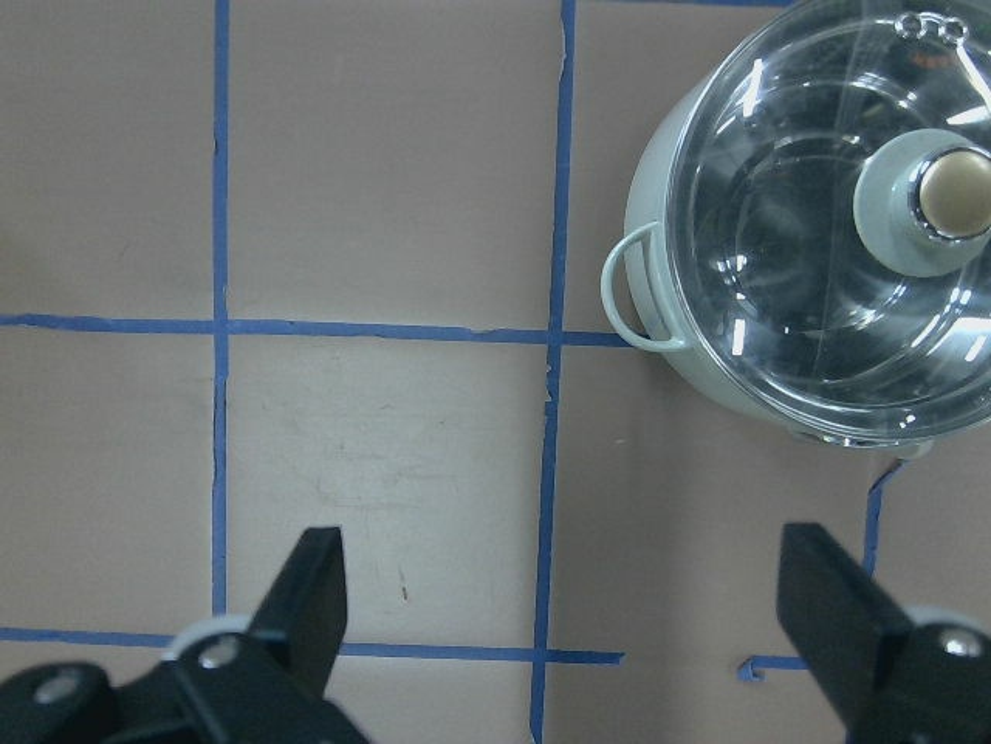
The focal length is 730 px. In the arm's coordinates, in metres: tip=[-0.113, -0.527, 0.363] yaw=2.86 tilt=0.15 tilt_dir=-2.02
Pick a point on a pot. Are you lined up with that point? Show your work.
Pot: at (802, 251)
Where the gripper would land: (524, 391)
Gap right in the image ~ 0.167 m
Gap up in the image ~ 0.090 m
Image right, in the arm's axes = (cos(yaw), sin(yaw)) = (cos(2.86), sin(2.86)) = (-0.961, 0.278)
Image up, in the arm's axes = (-sin(yaw), cos(yaw)) = (-0.278, -0.961)
Move = gap right * image right + gap up * image up = 0.167 * (-0.961, 0.278) + 0.090 * (-0.278, -0.961) = (-0.186, -0.040) m
Target = tip + move = (-0.113, -0.527) + (-0.186, -0.040) = (-0.299, -0.567) m
Distance to move = sqrt((-0.186)**2 + (-0.040)**2) = 0.190 m
Lined up (within 0.02 m)? 0.190 >= 0.02, so no
